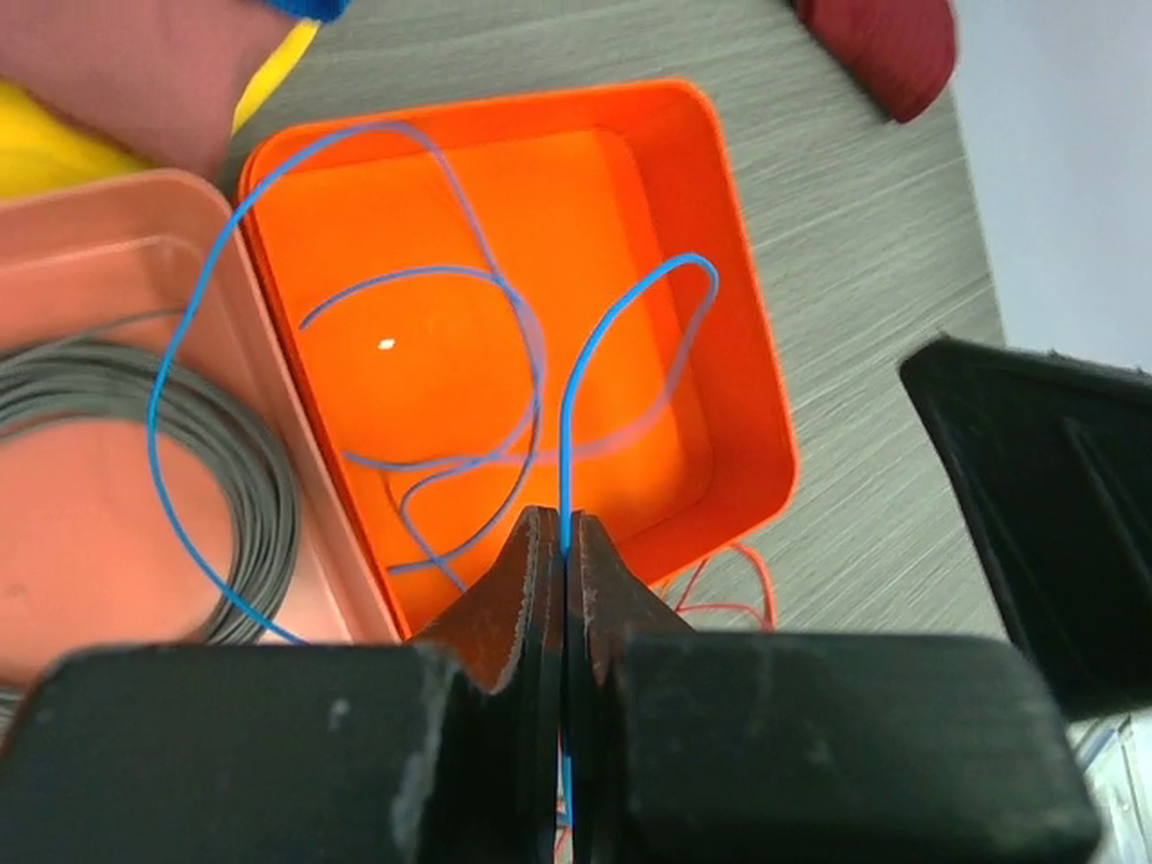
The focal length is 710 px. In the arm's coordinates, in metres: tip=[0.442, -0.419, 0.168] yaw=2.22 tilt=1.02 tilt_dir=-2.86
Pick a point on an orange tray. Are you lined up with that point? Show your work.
Orange tray: at (589, 184)
Spot straight below the gripper: (376, 496)
Gap right in the image ~ 0.092 m
Gap up in the image ~ 0.137 m
Image right, in the arm's axes = (cos(yaw), sin(yaw)) = (cos(2.22), sin(2.22)) = (-0.605, 0.797)
Image up, in the arm's axes = (-sin(yaw), cos(yaw)) = (-0.797, -0.605)
Move = gap right * image right + gap up * image up = 0.092 * (-0.605, 0.797) + 0.137 * (-0.797, -0.605) = (-0.165, -0.010) m
Target = tip + move = (0.442, -0.419) + (-0.165, -0.010) = (0.277, -0.429) m
Length of the move = sqrt((-0.165)**2 + (-0.010)**2) = 0.165 m
Lined up (within 0.02 m)? 0.165 >= 0.02, so no
